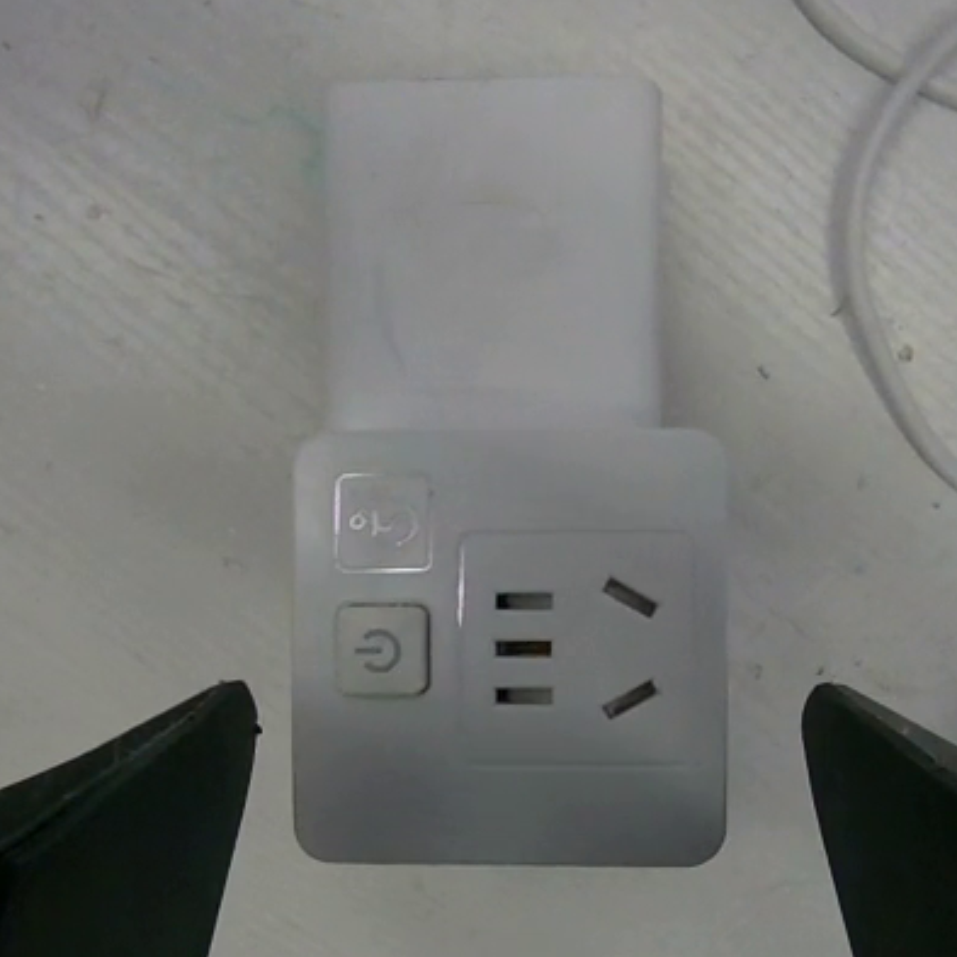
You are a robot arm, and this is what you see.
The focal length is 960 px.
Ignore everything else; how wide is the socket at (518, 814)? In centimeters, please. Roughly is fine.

6 centimeters

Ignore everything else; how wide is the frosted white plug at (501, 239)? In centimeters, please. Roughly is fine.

6 centimeters

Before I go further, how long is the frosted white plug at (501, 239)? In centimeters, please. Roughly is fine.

11 centimeters

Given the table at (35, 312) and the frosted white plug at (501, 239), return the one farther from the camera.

the table

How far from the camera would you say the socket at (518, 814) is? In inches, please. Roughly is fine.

5 inches

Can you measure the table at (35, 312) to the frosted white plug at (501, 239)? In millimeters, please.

103 millimeters

